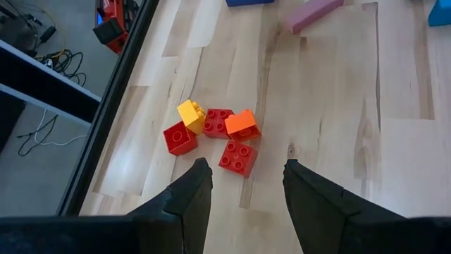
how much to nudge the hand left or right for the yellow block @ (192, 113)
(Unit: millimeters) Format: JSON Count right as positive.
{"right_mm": -53}
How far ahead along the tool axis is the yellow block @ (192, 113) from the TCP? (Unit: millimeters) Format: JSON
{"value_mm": 167}
